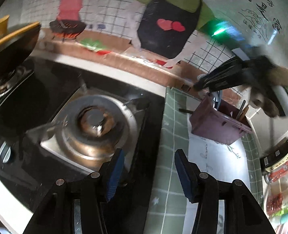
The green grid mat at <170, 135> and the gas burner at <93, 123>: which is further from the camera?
the green grid mat
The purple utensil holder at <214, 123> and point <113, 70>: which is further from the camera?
point <113, 70>
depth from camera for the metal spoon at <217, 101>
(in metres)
about 0.315 metres
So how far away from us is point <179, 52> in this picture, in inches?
about 14.1 inches
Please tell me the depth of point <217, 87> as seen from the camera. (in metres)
about 0.173 metres
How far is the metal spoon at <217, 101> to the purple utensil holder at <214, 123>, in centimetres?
about 7.3 centimetres
